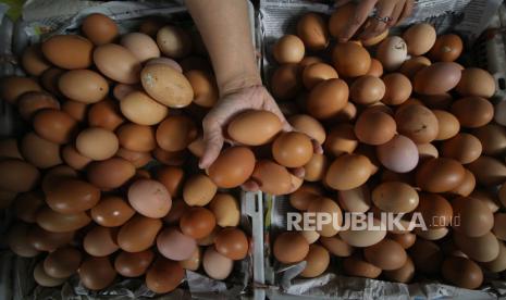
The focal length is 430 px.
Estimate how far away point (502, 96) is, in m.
0.527
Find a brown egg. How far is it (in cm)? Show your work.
Pixel: (255, 122)
Endpoints: (227, 130), (282, 124)
Apparent size = sqrt((282 - 227)**2 + (130 - 124)**2) = 55 px
Real size ~ 5.6 cm
Distance from the camera = focal length * real size / apparent size = 430 * 5.6 / 55 = 43.8 cm
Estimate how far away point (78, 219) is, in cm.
46.9
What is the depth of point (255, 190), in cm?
46.2
